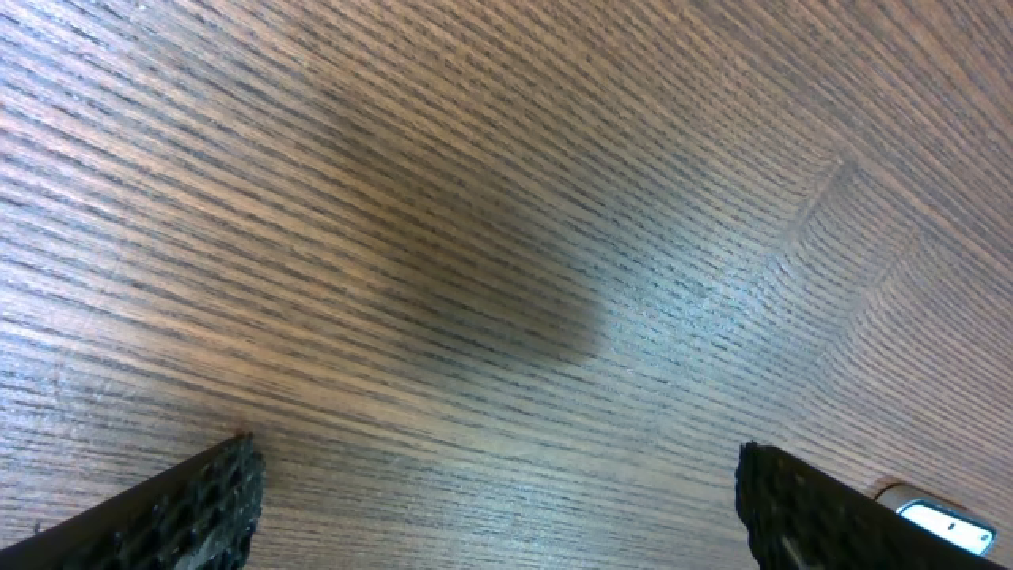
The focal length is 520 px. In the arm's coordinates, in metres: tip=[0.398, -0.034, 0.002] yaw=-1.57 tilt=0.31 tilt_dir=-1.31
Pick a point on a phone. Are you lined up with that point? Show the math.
Phone: at (934, 513)
Where the gripper would land: (479, 416)
Gap right in the picture ≈ 0.160 m
Gap up in the picture ≈ -0.069 m
Picture right, in the arm's axes = (cos(yaw), sin(yaw)) = (cos(-1.57), sin(-1.57)) = (0.001, -1.000)
Picture up, in the arm's axes = (-sin(yaw), cos(yaw)) = (1.000, 0.001)
Move = gap right * picture right + gap up * picture up = 0.160 * (0.001, -1.000) + (-0.069) * (1.000, 0.001) = (-0.069, -0.160) m
Goal = tip + move = (0.398, -0.034) + (-0.069, -0.160) = (0.329, -0.194) m
Length of the move = sqrt((-0.069)^2 + (-0.160)^2) = 0.174 m
Lined up (within 0.02 m)? 0.174 >= 0.02, so no
